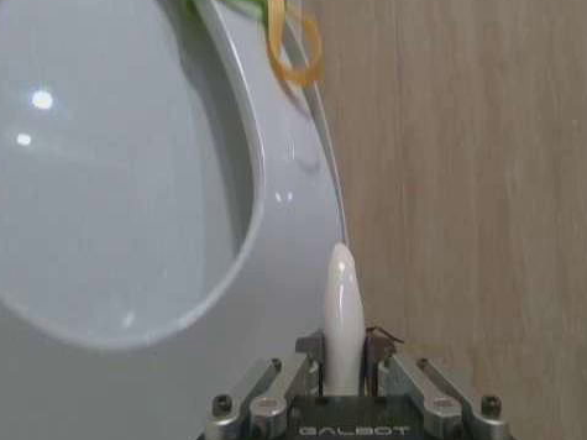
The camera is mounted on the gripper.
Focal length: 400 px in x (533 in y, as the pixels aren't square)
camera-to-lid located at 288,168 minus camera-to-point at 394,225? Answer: -13.8 inches
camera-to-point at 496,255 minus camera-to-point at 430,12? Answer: -5.1 inches
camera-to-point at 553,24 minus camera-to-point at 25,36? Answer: 8.8 inches
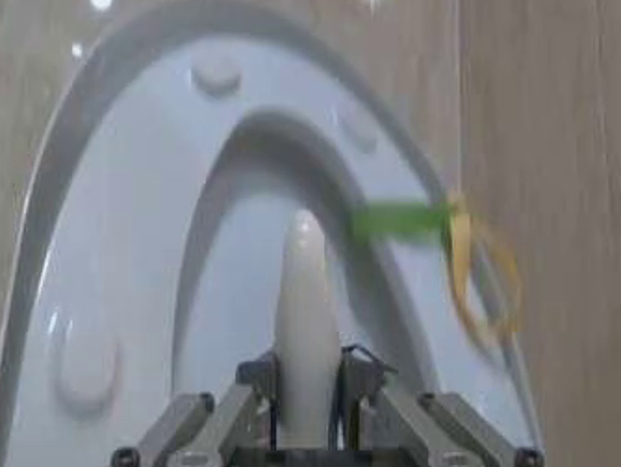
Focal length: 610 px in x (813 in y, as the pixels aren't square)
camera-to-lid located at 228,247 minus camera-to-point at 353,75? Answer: -4.2 inches
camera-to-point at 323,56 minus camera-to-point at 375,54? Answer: -16.1 inches
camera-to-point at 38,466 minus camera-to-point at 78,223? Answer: -3.2 inches
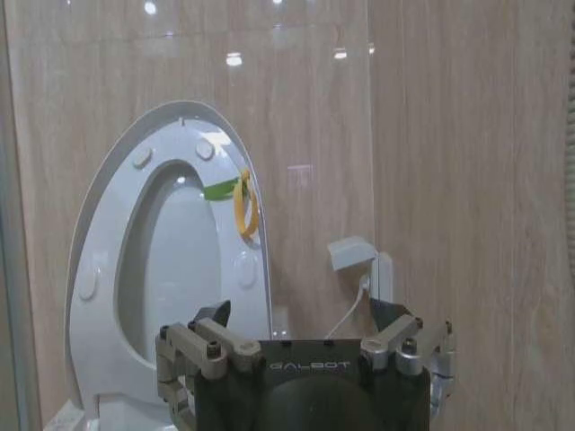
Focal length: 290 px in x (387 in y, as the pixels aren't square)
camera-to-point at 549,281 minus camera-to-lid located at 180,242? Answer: -12.1 inches
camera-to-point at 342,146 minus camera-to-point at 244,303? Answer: 14.1 inches
